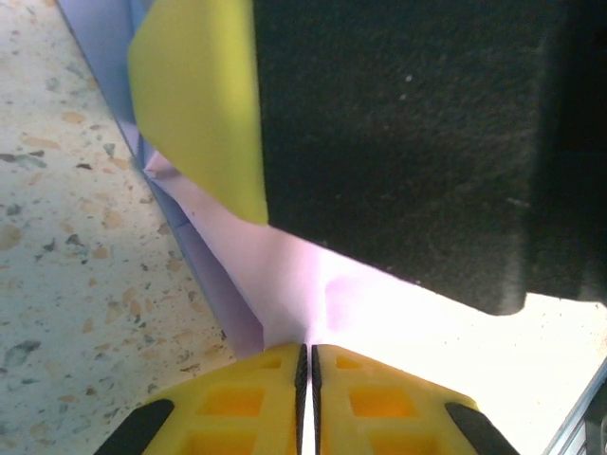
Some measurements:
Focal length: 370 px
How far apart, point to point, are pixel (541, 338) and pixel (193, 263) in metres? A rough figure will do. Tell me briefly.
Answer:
roughly 0.20 m
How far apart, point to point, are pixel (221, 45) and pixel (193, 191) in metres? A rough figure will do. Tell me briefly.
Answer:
roughly 0.04 m
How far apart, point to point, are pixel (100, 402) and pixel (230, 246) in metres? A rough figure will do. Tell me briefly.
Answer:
roughly 0.04 m
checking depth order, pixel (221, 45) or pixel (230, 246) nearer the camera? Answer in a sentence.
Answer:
Pixel (221, 45) is nearer.
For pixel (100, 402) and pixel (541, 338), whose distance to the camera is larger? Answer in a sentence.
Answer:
My answer is pixel (541, 338).
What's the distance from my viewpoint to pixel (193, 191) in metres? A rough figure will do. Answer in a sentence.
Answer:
That's 0.08 m.
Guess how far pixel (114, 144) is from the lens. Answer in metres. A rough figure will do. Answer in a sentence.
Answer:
The camera is 0.07 m from pixel (114, 144).
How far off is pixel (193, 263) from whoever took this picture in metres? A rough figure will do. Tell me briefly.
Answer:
Maybe 0.08 m.
